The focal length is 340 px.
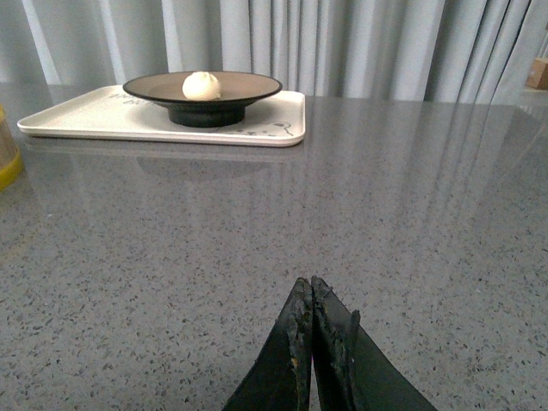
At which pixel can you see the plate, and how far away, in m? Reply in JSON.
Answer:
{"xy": [257, 84], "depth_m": 0.554}

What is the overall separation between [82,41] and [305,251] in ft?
2.438

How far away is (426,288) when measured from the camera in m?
0.210

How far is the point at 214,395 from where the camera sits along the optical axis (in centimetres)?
14.8

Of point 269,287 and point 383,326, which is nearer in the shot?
point 383,326

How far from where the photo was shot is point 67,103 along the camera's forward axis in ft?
1.744

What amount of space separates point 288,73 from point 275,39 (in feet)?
0.219

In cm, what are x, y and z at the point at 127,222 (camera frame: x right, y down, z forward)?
(-11.3, 1.3, 26.5)

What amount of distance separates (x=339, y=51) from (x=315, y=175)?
0.415 meters

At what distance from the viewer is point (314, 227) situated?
26.6 cm

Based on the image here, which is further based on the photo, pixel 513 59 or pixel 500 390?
pixel 513 59

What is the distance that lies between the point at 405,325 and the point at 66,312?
0.607 ft

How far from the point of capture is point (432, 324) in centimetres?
18.5

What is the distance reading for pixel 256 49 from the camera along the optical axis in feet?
2.122

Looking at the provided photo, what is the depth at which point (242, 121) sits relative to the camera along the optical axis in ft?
1.624

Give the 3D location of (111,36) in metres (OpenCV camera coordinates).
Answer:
(-0.313, -0.325, 0.658)

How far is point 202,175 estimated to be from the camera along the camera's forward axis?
1.128ft

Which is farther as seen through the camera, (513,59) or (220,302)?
(513,59)
